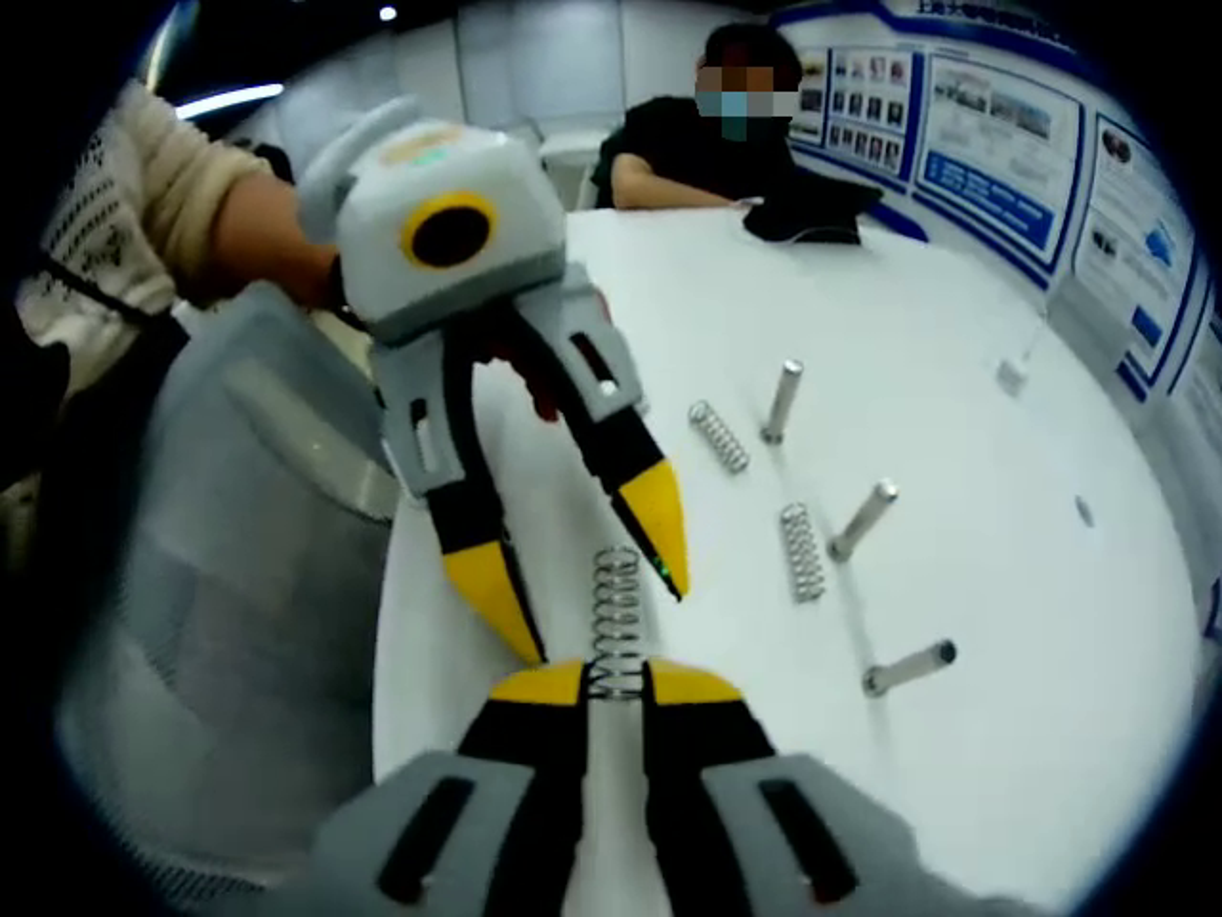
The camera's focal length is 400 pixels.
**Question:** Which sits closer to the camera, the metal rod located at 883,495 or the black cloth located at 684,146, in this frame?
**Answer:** metal rod

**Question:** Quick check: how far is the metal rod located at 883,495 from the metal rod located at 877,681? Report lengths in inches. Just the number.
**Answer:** 3.5

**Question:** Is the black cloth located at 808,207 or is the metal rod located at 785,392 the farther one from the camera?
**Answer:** black cloth

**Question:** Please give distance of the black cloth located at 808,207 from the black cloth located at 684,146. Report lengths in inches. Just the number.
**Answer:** 11.1

